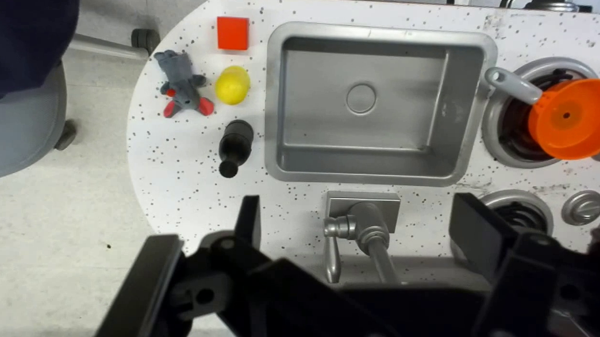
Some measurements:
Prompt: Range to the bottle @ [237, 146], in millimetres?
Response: 336mm

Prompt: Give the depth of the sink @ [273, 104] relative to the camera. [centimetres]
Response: 39.4cm

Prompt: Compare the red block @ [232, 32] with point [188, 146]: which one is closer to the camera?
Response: the red block @ [232, 32]

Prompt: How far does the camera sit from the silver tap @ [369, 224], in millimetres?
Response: 394mm

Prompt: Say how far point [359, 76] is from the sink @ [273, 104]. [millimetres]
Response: 130mm

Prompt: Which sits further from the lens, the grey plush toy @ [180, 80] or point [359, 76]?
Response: point [359, 76]

